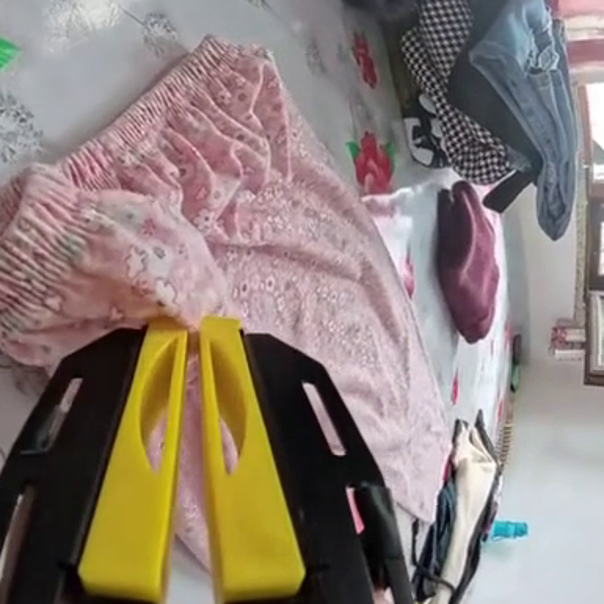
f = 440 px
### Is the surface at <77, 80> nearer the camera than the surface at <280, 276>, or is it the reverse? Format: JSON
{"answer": "surface at <77, 80>"}

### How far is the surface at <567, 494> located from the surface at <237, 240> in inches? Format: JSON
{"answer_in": 117.0}

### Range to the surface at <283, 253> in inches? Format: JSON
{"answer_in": 18.3}

